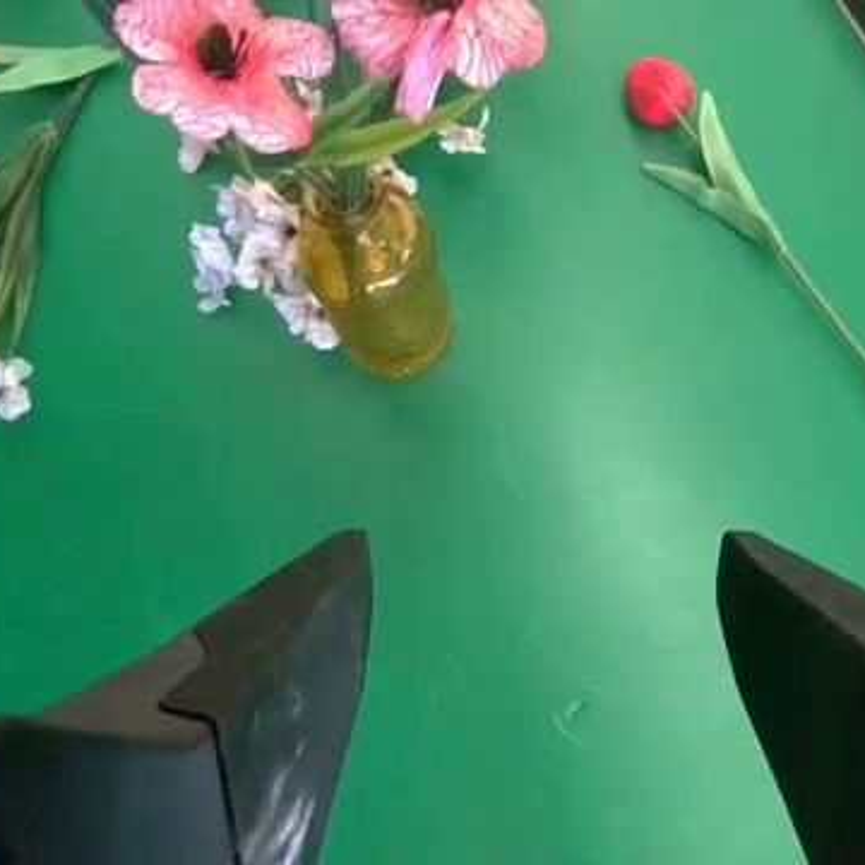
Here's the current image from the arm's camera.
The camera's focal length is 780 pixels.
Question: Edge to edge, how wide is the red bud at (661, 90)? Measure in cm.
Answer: The red bud at (661, 90): about 3.9 cm.

